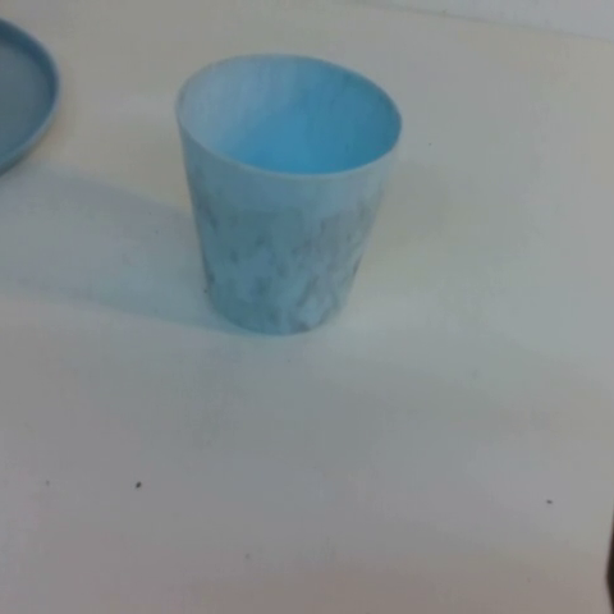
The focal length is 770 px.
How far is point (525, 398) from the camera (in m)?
0.317
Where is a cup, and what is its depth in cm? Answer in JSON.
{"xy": [284, 192], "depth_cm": 25.9}
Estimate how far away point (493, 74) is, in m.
0.500
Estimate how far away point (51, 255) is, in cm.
33.0
